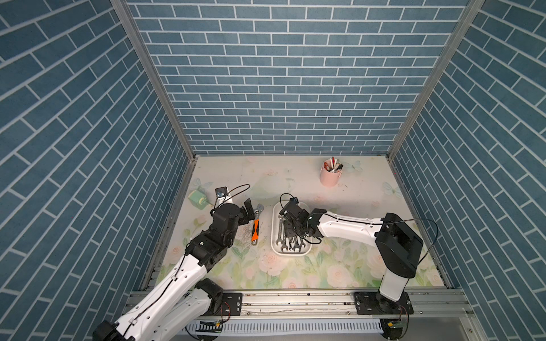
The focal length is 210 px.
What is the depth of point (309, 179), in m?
1.12
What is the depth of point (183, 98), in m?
0.99
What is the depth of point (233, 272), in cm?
82.7
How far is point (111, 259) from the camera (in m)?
0.68
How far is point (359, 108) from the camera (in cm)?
103.0
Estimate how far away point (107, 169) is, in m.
0.66
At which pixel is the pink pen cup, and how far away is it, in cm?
(329, 178), 103.6 cm
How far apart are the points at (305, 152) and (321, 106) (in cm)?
31.6
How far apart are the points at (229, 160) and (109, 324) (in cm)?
89.5
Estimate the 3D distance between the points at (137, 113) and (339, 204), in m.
0.95
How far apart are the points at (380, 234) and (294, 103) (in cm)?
73.0
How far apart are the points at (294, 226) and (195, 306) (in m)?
0.38
